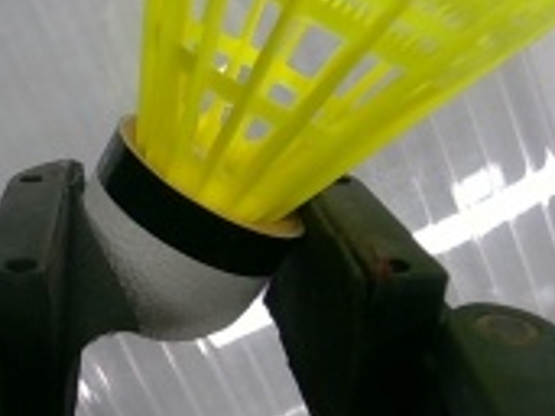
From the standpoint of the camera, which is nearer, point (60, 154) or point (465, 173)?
point (60, 154)

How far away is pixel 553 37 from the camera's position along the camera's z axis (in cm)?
21.3

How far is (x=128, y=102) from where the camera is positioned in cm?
18.5

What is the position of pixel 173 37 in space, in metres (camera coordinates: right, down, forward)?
(-0.013, -0.020, 0.085)

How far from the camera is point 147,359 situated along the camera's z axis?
7.74 inches

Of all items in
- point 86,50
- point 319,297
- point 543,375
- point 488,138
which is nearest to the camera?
point 543,375

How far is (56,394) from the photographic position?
0.252 feet

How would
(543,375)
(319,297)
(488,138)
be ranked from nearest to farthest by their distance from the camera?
1. (543,375)
2. (319,297)
3. (488,138)

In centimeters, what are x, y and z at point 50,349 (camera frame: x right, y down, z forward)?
(-2.6, 1.6, 7.6)

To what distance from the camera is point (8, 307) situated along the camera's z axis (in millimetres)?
74

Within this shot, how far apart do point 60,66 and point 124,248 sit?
0.101 meters

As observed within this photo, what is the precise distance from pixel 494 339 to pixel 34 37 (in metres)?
0.141

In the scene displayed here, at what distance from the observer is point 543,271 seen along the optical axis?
0.224m

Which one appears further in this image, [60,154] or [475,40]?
[60,154]

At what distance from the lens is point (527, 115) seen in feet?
0.703

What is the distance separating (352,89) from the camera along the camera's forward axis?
8.5 centimetres

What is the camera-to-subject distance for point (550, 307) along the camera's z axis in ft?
0.742

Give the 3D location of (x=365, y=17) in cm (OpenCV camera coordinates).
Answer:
(0.8, -1.9, 7.6)

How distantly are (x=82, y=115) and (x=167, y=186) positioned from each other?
101mm

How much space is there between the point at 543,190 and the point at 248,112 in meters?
0.154

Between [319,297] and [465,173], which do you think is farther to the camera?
[465,173]

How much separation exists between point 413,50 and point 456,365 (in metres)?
0.033

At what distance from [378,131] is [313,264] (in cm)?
2.2
